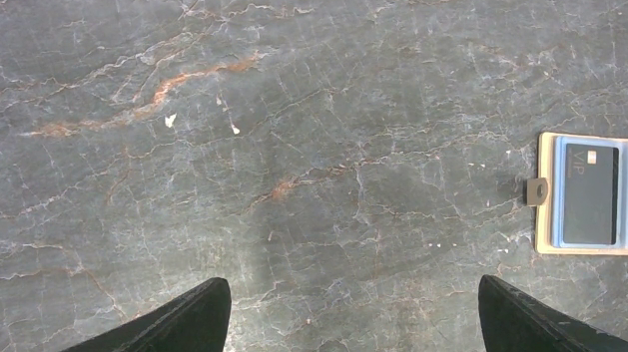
Q: If the black VIP card at (590, 184) is the target, which direction of camera turn would worsen the aim, left or right?
A: left
Q: If the camera rolled a half turn around its lens axis, which side of the image would the card holder at (617, 209) be on, right or left?
A: left
Q: From the point of view of a person staring straight into this camera, is the card holder at (617, 209) toward their right or left?
A: left
